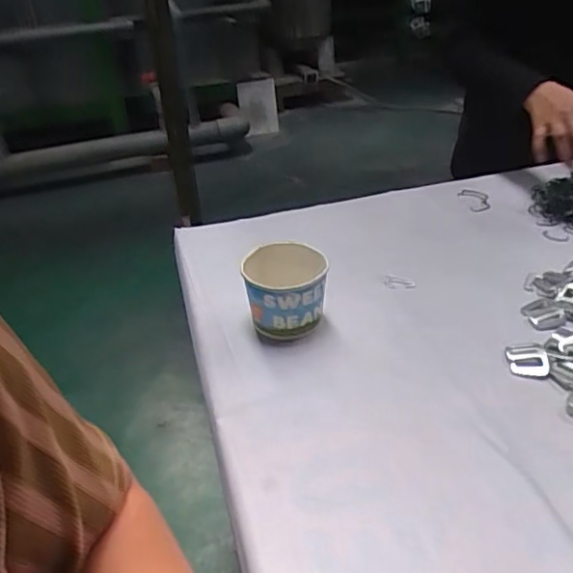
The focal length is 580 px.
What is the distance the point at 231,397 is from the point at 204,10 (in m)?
2.325

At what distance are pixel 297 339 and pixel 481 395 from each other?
0.199m

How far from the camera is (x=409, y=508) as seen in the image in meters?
0.456

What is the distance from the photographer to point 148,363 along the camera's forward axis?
1837mm

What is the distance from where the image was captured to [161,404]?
5.440ft

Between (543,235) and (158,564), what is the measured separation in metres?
0.669

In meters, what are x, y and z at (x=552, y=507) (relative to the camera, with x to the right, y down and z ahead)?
(0.207, 0.173, 0.449)

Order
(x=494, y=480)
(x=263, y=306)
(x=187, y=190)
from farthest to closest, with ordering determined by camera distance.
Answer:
(x=187, y=190) → (x=263, y=306) → (x=494, y=480)

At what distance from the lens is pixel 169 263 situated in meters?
2.016

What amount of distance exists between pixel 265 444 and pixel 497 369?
0.242 meters

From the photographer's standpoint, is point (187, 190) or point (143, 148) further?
point (143, 148)

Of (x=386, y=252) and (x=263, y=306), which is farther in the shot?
(x=386, y=252)

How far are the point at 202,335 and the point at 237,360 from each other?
5.3 cm

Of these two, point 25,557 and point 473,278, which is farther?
point 473,278

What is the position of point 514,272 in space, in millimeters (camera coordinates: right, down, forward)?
(282, -17, 711)

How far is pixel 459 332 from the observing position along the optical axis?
0.624 metres

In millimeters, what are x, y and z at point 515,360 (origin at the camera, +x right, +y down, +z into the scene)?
(229, 74, 576)

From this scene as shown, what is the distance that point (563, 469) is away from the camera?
477mm

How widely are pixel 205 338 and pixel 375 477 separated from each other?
252 millimetres

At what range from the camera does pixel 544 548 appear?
1.379 feet

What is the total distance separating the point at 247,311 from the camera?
66.3cm

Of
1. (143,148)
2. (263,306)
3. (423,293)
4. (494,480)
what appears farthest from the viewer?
(143,148)

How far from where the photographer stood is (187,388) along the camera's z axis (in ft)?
5.369
